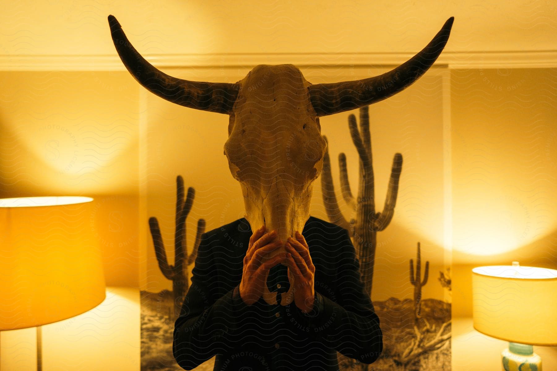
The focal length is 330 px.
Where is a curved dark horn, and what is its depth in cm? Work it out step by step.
Location: (378, 83)
Endpoints: (316, 110), (448, 38)
Size in pixels = sqrt((448 - 316)^2 + (110 - 38)^2) = 150 px
Physical size: about 34.9 cm
Depth = focal length * physical size / size in pixels = 330 * 34.9 / 150 = 76.8 cm
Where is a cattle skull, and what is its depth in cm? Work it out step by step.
Location: (275, 127)
Endpoints: (127, 68), (423, 74)
Size in pixels = sqrt((423 - 127)^2 + (74 - 68)^2) = 296 px
Physical size: about 65.6 cm
Depth = focal length * physical size / size in pixels = 330 * 65.6 / 296 = 73.1 cm
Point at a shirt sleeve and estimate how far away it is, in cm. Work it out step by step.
Location: (346, 313)
Endpoints: (344, 229), (352, 357)
Size in pixels = sqrt((352 - 344)^2 + (357 - 229)^2) = 128 px
Physical size: about 36.3 cm
Depth = focal length * physical size / size in pixels = 330 * 36.3 / 128 = 93.6 cm
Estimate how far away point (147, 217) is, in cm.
110.5
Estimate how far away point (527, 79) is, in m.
1.12
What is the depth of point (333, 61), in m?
1.09
